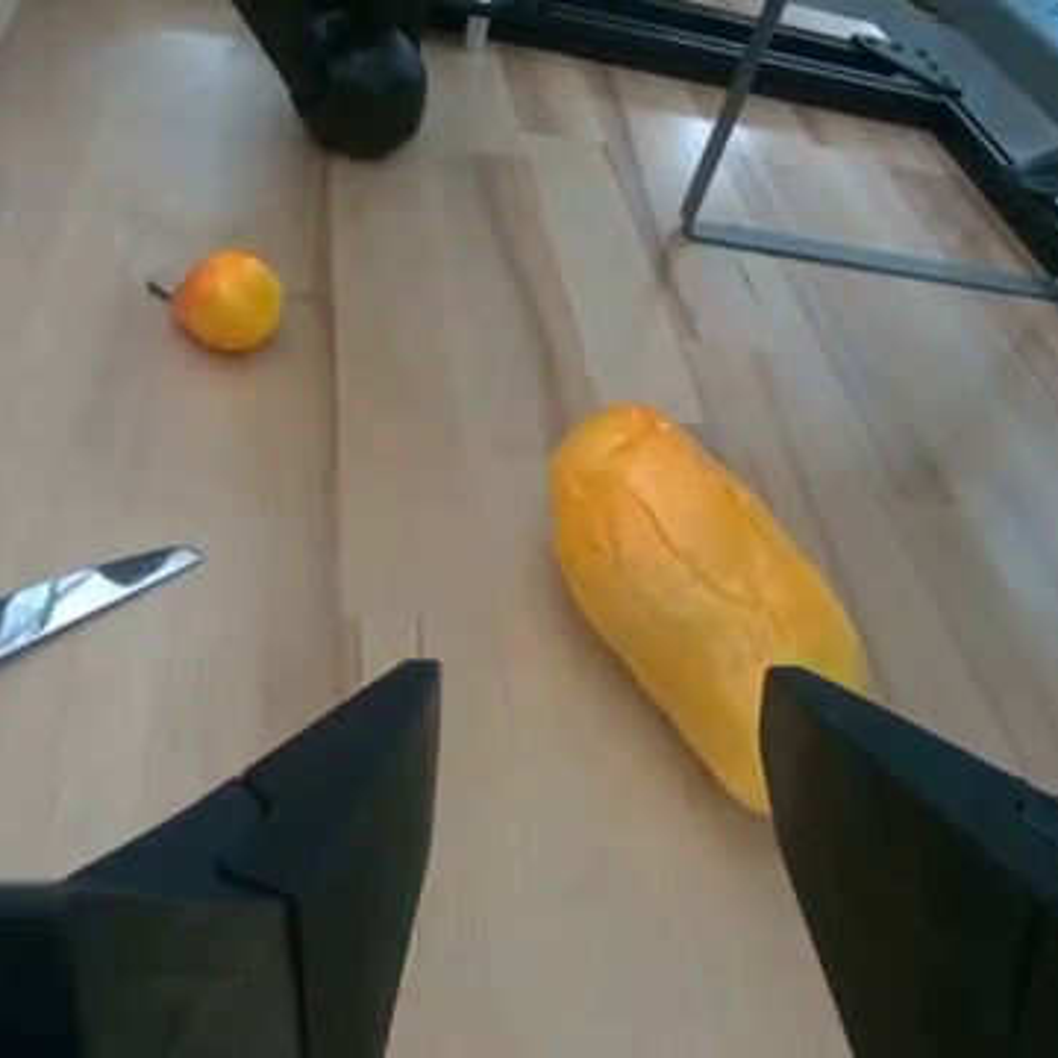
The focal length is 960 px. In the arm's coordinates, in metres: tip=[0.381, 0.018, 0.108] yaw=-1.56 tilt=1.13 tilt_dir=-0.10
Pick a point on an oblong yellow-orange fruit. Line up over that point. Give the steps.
Oblong yellow-orange fruit: pixel (706, 601)
Going straight down, the gripper lands at: (437, 1024)
Offset right in the image ≈ 0.052 m
Offset up in the image ≈ 0.086 m
Image right, in the arm's axes = (cos(yaw), sin(yaw)) = (cos(-1.56), sin(-1.56)) = (0.011, -1.000)
Image up, in the arm's axes = (-sin(yaw), cos(yaw)) = (1.000, 0.011)
Move = offset right · image right + offset up · image up = 0.052 · (0.011, -1.000) + 0.086 · (1.000, 0.011) = (0.087, -0.051) m
Goal = tip + move = (0.381, 0.018) + (0.087, -0.051) = (0.468, -0.033) m
Length of the move = √(0.087² + (-0.051)²) = 0.101 m
Lined up already (within 0.02 m)? 0.101 ≥ 0.02, so no
